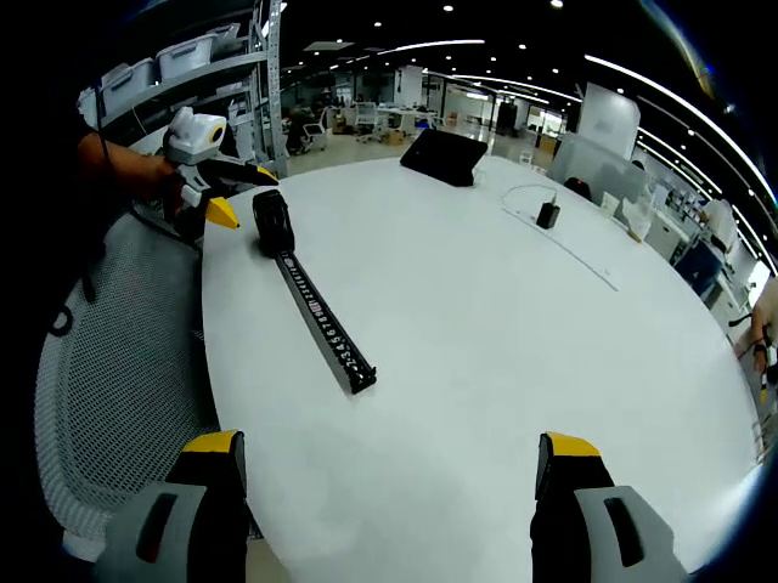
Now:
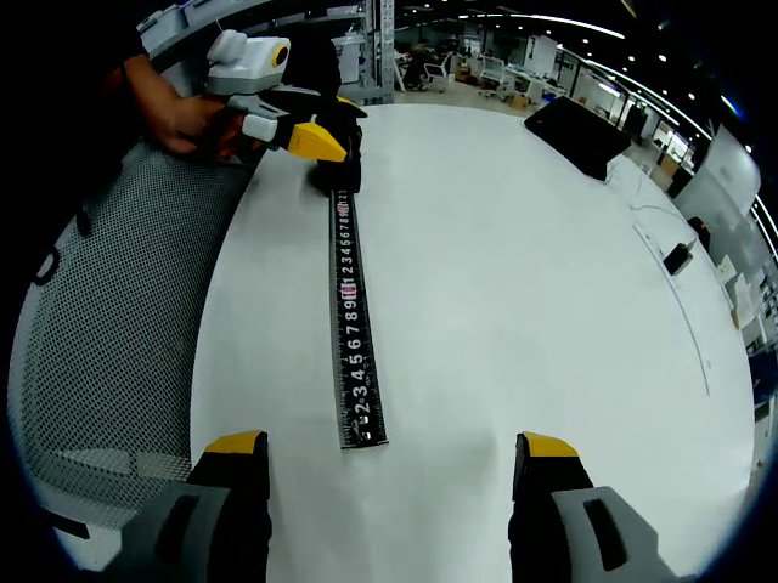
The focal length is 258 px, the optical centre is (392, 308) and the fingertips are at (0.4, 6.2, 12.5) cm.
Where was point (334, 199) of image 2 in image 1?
[280, 258]
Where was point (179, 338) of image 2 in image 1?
[190, 388]
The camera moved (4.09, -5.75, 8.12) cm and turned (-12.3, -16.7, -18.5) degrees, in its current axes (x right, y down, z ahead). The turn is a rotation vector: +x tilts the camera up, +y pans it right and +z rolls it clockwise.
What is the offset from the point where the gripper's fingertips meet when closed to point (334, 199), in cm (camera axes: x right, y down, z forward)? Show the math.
In image 1: (280, 258)
Lens distortion: too large to triangulate
Depth: about 23.5 cm
Right of the camera: about -5.7 cm
Down from the camera: about -10.8 cm
Offset = (right, down, depth) - fingertips = (-5.7, -10.8, 23.5) - (0.4, 6.2, 12.5) = (-6.1, -17.0, 11.0) cm
Would closing now pinch that exact spot? no
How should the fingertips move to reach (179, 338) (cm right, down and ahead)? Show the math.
In image 1: (190, 388)
Lens distortion: significant, but it mostly cancels in the depth
Corrected for the turn = (190, 388) rotated by (12.3, 16.7, 18.5) degrees = (289, 278)
Parallax in x = 289 - 179 = 110 px
Pixels from centre = 289 - 392 = -103 px
Depth = (focal length * move right - pixels from centre * move ahead) / parallax = (258 * 4.09 - (-103) * 8.12) / 110 = (1055.22 - (-836.36)) / 110 = 1891.58 / 110 = 17.2 cm
Right of the camera: about -19.1 cm
Down from the camera: about 2.7 cm
Offset = (right, down, depth) - fingertips = (-19.1, 2.7, 17.2) - (0.4, 6.2, 12.5) = (-19.5, -3.5, 4.7) cm
Would closing now pinch that exact spot? no
